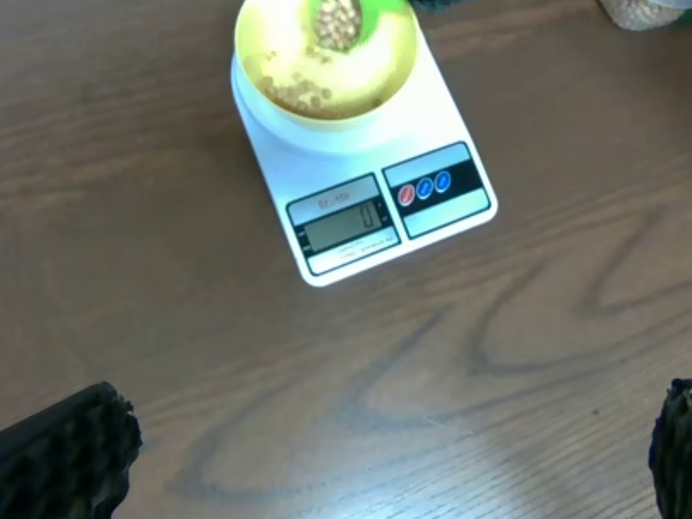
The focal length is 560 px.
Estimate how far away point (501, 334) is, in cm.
40.1
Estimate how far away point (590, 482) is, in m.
0.38
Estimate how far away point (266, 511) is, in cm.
35.6
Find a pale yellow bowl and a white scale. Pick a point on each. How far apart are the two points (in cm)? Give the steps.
Pale yellow bowl: at (324, 84), depth ≈ 38.3 cm
White scale: at (370, 201), depth ≈ 39.7 cm
Gap across the image ≈ 8.5 cm
Depth gap = 39.7 − 38.3 = 1.4 cm
Straight-line distance = √(gap across the image² + depth gap²) = √(8.5² + 1.4²) = 8.6 cm
